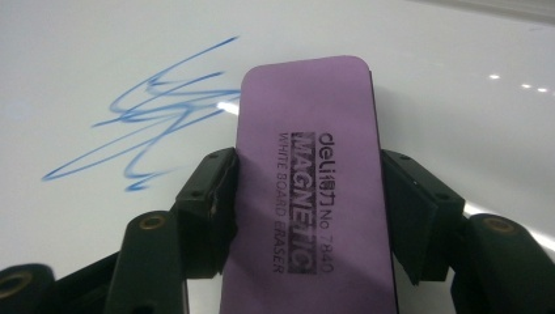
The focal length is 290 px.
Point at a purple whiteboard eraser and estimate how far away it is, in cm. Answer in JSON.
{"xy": [309, 263], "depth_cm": 7.7}
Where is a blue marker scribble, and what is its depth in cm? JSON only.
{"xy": [172, 104], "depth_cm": 15.3}
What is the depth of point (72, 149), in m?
0.15
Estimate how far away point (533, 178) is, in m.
0.11
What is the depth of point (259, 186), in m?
0.09
